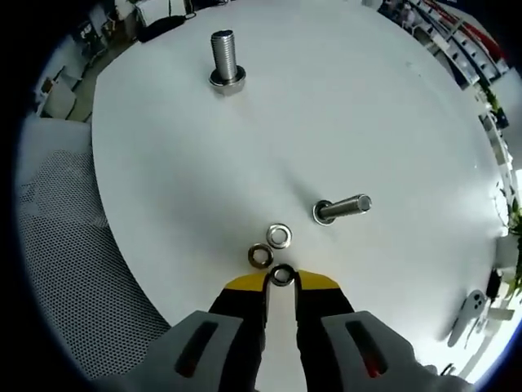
1. To pick up the small steel washer at (276,228), how wide is it across?
Roughly 1.9cm.
